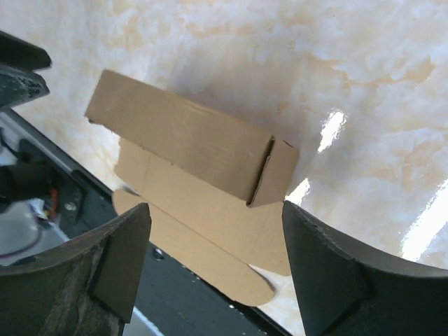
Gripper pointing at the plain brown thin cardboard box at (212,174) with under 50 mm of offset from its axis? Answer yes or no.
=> yes
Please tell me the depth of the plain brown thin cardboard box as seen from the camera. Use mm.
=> 192 mm
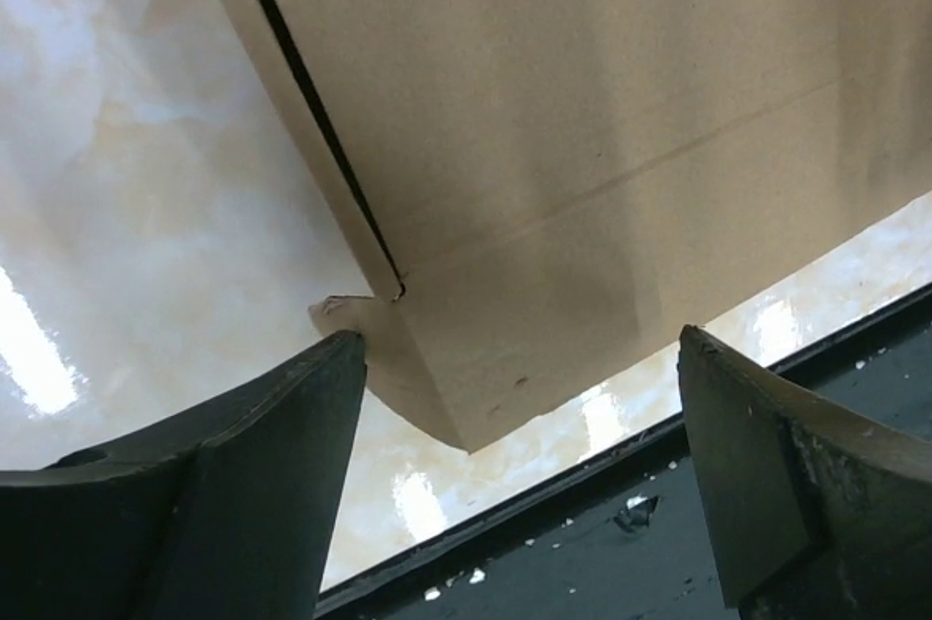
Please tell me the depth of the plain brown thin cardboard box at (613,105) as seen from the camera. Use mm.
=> 135 mm
